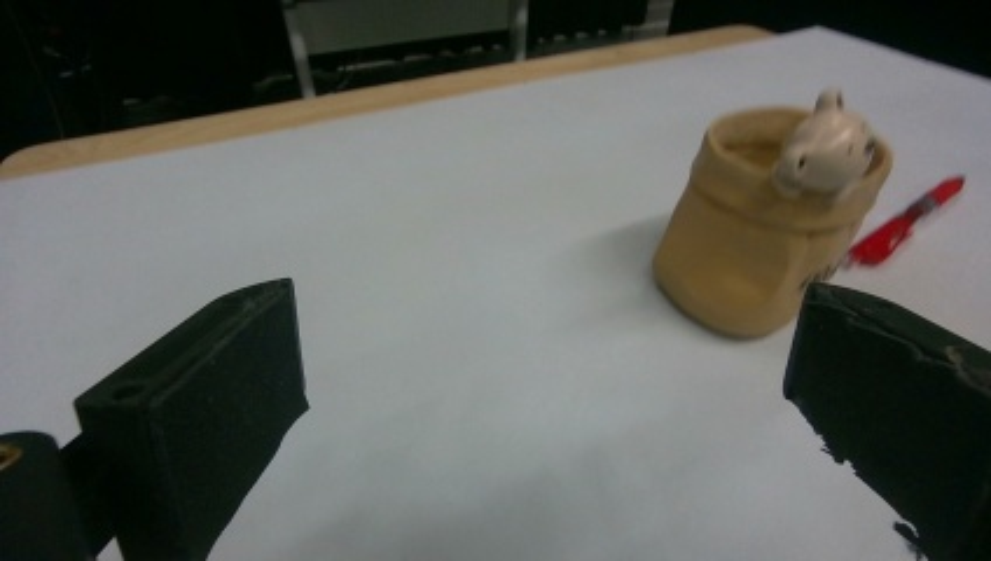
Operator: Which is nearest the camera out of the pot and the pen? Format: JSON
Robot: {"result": "pot"}
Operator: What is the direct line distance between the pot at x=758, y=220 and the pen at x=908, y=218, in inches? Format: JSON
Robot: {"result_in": 6.5}
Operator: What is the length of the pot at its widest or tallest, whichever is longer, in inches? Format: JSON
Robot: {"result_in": 4.1}
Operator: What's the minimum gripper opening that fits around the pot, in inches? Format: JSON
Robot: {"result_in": 2.9}
